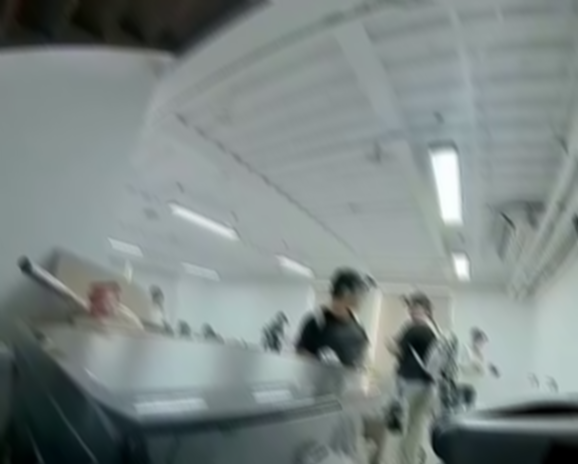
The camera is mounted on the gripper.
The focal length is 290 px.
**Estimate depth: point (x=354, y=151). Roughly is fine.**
That's 2.8 meters.

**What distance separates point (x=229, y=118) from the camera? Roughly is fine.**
It's 2.5 meters away.

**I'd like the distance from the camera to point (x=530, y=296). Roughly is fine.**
3.5 meters or so.

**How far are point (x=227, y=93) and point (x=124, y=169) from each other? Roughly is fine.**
The distance is about 1.1 meters.

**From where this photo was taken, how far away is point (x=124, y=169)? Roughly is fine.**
Close to 1.6 meters.

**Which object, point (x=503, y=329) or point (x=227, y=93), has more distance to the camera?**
Point (x=503, y=329), it's more distant.

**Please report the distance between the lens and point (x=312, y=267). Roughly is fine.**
Maybe 4.6 meters.

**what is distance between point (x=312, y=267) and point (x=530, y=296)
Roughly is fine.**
Just about 3.3 meters.

